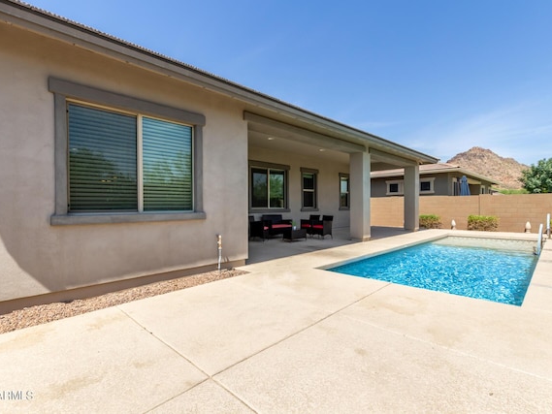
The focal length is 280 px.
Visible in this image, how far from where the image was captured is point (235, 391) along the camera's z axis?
221cm

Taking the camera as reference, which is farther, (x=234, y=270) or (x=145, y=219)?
(x=234, y=270)

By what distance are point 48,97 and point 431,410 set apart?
5832 mm

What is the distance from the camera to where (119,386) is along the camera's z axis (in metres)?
2.28

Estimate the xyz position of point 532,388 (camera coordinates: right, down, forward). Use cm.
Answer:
(206, 146, 221)

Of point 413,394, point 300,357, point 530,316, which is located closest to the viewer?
point 413,394

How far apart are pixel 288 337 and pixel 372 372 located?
0.97 metres

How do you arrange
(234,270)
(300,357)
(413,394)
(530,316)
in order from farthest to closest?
(234,270), (530,316), (300,357), (413,394)

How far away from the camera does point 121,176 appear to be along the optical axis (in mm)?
4891

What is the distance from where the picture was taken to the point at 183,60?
509cm

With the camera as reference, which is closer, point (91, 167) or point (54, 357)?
point (54, 357)

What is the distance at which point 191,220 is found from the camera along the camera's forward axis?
5710 millimetres

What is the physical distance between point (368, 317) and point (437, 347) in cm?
91

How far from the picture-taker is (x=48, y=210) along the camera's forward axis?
4.07 metres

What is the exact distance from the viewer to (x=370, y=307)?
13.1 ft

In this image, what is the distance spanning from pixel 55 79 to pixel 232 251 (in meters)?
4.42

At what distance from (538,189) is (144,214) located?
41.4m

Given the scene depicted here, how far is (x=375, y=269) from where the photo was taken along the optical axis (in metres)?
7.54

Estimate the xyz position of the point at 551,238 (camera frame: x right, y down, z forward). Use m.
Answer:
(11.34, 1.32, 11.31)

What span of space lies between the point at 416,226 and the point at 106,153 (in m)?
15.0

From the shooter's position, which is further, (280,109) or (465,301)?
(280,109)

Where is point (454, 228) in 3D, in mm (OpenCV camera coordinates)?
(10233, 1223, 15767)

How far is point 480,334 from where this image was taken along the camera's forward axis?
3137 millimetres
